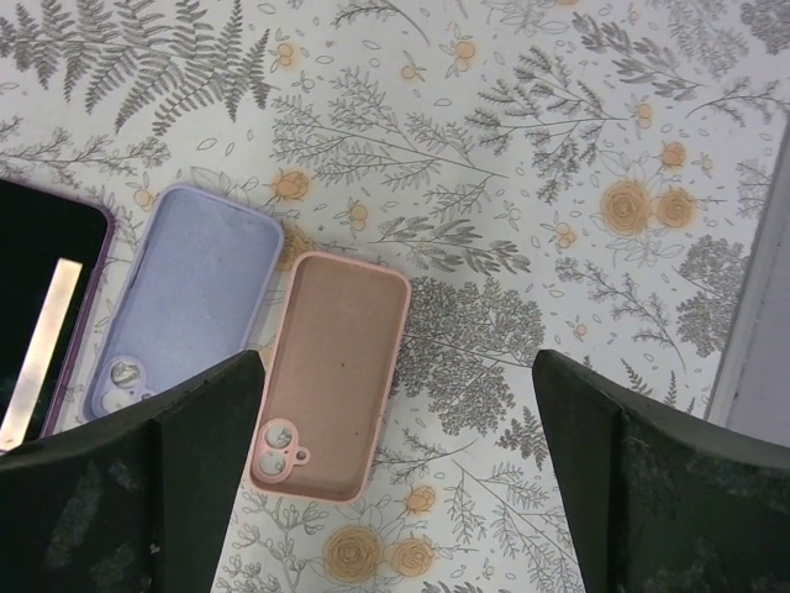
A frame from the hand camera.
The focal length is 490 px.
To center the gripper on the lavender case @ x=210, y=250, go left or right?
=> Left.
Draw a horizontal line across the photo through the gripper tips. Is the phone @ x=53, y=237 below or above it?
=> Above.
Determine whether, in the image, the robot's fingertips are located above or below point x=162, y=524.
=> Above.
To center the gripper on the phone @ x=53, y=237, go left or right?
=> Left.
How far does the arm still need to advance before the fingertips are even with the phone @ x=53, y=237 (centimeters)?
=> About 12 cm.
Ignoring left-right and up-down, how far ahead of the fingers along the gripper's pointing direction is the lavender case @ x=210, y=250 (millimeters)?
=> About 130 mm.
